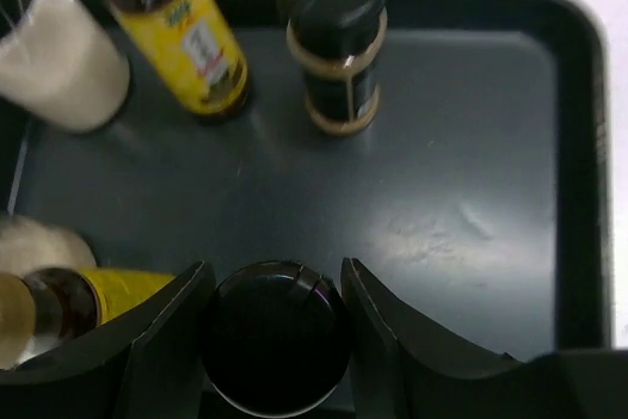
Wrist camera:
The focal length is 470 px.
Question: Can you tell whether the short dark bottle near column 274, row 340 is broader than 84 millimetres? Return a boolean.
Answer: false

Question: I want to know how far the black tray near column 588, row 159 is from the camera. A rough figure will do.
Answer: From the viewpoint of this photo, the black tray near column 588, row 159 is 23 centimetres away.

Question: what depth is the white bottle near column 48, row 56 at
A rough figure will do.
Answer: The z-distance from the camera to the white bottle near column 48, row 56 is 22 centimetres.

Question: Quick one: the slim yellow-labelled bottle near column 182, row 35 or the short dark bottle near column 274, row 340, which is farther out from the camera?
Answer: Between the slim yellow-labelled bottle near column 182, row 35 and the short dark bottle near column 274, row 340, the one that lies farther from the camera is the slim yellow-labelled bottle.

